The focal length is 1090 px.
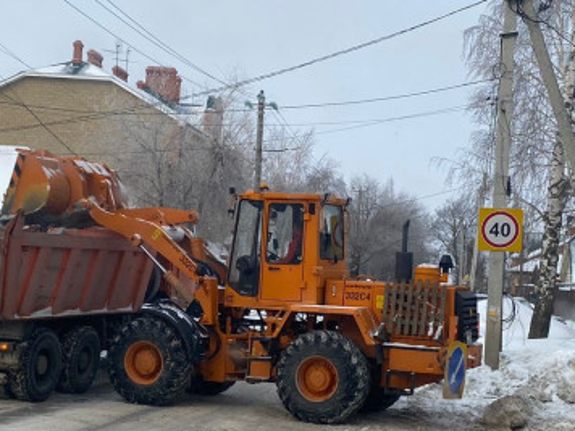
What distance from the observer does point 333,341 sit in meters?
12.9

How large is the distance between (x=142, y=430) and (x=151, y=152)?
96.3ft

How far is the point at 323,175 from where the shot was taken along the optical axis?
5227cm

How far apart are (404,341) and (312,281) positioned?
137cm

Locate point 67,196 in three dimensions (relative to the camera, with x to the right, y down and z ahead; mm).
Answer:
(-2895, -250, 14350)

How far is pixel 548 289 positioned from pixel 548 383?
9048 millimetres

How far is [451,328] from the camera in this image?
13246 millimetres

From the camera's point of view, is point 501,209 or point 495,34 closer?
point 501,209

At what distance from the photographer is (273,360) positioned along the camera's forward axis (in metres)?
13.6

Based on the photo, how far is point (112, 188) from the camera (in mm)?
15253

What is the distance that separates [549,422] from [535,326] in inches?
443

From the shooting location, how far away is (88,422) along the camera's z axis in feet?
39.5

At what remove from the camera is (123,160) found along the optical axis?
4198 cm

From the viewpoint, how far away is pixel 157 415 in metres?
12.9

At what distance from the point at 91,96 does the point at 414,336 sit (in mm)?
38843

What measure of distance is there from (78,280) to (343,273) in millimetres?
3435

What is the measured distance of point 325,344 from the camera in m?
12.9

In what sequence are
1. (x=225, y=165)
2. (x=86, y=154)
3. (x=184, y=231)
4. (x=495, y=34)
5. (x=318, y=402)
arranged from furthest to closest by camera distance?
(x=86, y=154) > (x=225, y=165) > (x=495, y=34) > (x=184, y=231) > (x=318, y=402)

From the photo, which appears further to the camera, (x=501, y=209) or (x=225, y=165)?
(x=225, y=165)

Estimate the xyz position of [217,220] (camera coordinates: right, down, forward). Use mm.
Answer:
(-2647, 194, 41112)

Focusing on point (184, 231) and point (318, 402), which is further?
point (184, 231)

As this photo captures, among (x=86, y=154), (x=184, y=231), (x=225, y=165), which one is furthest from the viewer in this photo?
(x=86, y=154)

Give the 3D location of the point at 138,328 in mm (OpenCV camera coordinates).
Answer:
(-1902, 1440, 13794)
